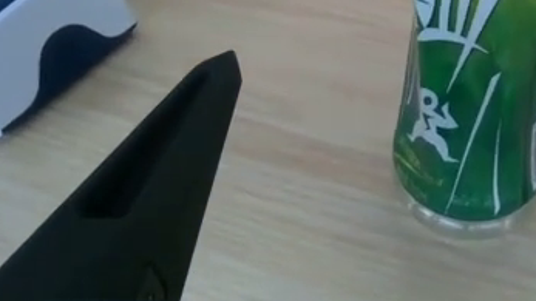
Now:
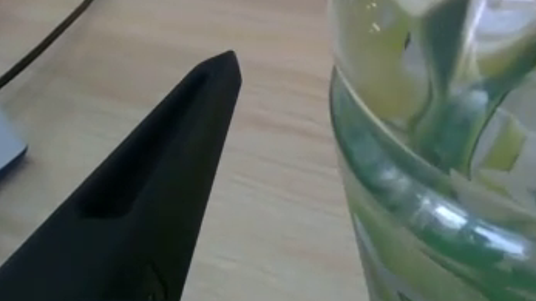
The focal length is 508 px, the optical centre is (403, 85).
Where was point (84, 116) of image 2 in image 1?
[171, 7]
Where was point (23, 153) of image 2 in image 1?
[134, 27]
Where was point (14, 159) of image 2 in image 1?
[129, 29]
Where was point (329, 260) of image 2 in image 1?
[367, 93]
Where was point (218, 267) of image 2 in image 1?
[286, 97]
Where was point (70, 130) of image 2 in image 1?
[163, 16]
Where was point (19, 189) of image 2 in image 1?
[132, 51]
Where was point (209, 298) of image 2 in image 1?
[282, 113]
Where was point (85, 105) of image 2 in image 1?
[171, 0]
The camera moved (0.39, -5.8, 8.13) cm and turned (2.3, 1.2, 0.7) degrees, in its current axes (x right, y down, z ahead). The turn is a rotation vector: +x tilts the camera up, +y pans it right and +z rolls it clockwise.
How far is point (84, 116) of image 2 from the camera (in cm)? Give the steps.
Match in image 1: (171, 7)
Lens distortion: small
Without the rotation = (171, 7) rotated by (-2.3, -1.2, -0.7) degrees = (158, 30)
Parallax in y = 30 - 116 = -86 px
Pixels from centre = 30 - 85 = -55 px
Depth = (focal length · move down - pixels from centre · move ahead) / parallax = (508 · (-5.8) - (-55) · 8.13) / (-86) = (-2946.4 - (-447.15)) / (-86) = -2499.25 / (-86) = 29.1 cm
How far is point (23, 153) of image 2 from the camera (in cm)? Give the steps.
Match in image 1: (134, 27)
Lens distortion: small
Without the rotation = (134, 27) rotated by (-2.3, -1.2, -0.7) degrees = (121, 50)
Parallax in y = 50 - 153 = -103 px
Pixels from centre = 50 - 85 = -35 px
Depth = (focal length · move down - pixels from centre · move ahead) / parallax = (508 · (-5.8) - (-35) · 8.13) / (-103) = (-2946.4 - (-284.55)) / (-103) = -2661.85 / (-103) = 25.8 cm
